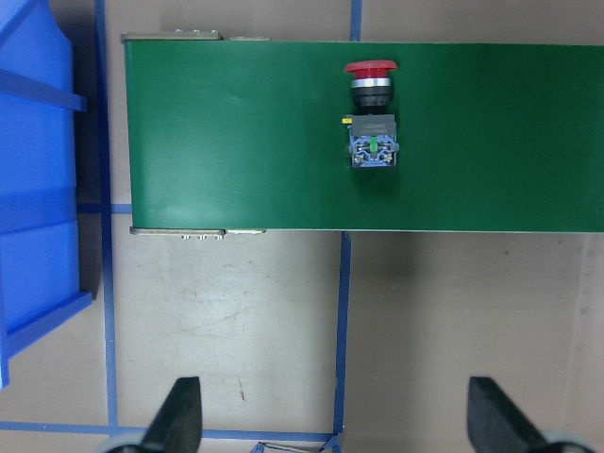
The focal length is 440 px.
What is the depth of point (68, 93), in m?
0.382
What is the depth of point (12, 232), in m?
0.330
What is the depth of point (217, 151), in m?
0.358
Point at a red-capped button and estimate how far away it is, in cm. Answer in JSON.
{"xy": [370, 68], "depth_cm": 34.3}
